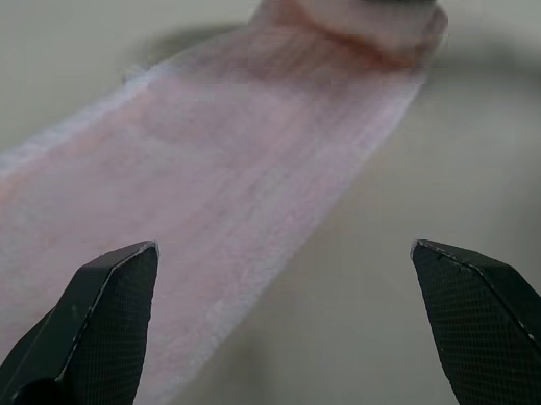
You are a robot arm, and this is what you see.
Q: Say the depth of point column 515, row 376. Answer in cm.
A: Somewhere near 6.5 cm.
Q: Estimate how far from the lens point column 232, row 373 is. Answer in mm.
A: About 124 mm.
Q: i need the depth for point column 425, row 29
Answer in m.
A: Maybe 0.252 m.
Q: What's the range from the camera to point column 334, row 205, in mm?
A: The depth is 177 mm.
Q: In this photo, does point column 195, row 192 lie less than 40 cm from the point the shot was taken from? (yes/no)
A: Yes
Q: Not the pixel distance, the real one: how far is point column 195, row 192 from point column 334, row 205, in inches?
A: Best guess: 2.3 in.
